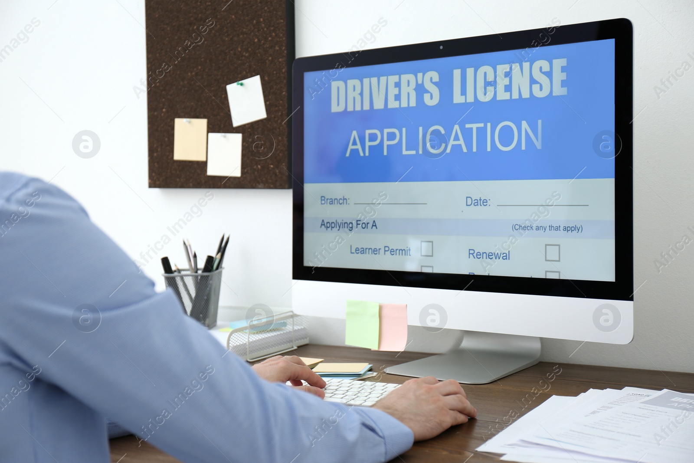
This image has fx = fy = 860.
Question: What's the z-distance of the mesh pen holder from the camera?
A) 1.49 m
B) 0.99 m
Answer: A

Question: Assess if the spot at x=429, y=265 is at a larger distance from the camera than the white paper near x=525, y=424.
A) No
B) Yes
Answer: B

Question: Distance of the computer monitor from the lens?
A) 0.65 m
B) 1.21 m
C) 2.27 m
Answer: B

Question: Camera distance of the spot at x=545, y=315?
A) 0.82 m
B) 2.31 m
C) 1.64 m
D) 1.16 m
Answer: D

Question: What's the depth of the mesh desk organizer in this frame?
A) 0.94 m
B) 2.04 m
C) 1.38 m
Answer: C

Question: The spot at x=8, y=154 nearer to the lens than the spot at x=463, y=220?
A) No
B) Yes
Answer: A

Question: What depth would a depth sensor at the camera report for the monitor stand?
A) 1.28 m
B) 0.64 m
Answer: A

